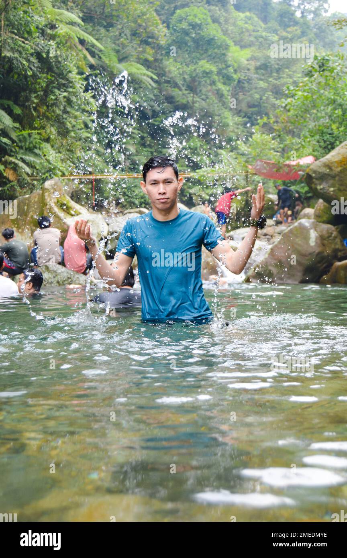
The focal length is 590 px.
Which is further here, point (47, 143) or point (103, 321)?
point (47, 143)

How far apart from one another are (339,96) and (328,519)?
16.4m

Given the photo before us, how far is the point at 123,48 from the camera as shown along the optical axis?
122 ft

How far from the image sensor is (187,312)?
16.3 ft

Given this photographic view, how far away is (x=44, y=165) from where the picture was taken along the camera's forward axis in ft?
63.8

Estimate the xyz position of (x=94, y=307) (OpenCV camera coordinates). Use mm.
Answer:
(-995, 360, 7457)

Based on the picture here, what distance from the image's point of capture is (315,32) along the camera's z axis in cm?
6319

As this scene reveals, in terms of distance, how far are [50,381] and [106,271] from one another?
1.41 meters

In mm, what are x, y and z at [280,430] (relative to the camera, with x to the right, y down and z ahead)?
(451, 641, 2516)

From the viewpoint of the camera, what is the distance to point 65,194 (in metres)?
17.4

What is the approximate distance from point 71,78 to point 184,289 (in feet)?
56.2

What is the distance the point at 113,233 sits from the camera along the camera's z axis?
17.1 meters

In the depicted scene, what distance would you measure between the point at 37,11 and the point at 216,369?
813 inches

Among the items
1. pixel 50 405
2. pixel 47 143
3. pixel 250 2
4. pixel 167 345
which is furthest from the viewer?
pixel 250 2

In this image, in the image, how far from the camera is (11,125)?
17844 mm

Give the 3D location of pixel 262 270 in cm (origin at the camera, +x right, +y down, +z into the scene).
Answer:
(182, -17, 1223)

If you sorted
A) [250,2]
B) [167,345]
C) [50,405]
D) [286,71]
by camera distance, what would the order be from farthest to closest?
[250,2] > [286,71] > [167,345] > [50,405]

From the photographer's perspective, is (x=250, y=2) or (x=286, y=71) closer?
(x=286, y=71)

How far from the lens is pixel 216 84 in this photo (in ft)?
142

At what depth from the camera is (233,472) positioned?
6.88 ft

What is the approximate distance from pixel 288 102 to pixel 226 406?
1577 cm

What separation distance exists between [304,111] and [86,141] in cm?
1276

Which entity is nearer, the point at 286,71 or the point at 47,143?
the point at 47,143
